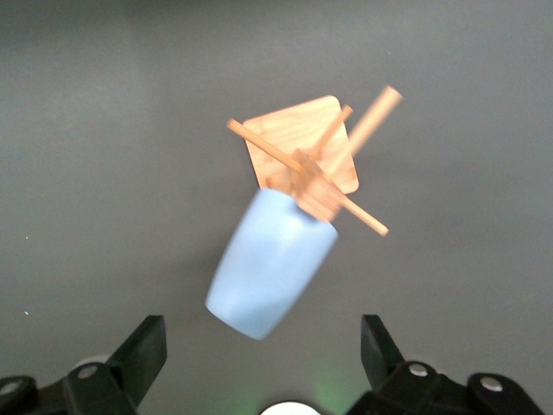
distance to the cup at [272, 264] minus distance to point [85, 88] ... -11.3 inches
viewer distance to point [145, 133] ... 21.9 inches
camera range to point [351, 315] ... 24.6 inches
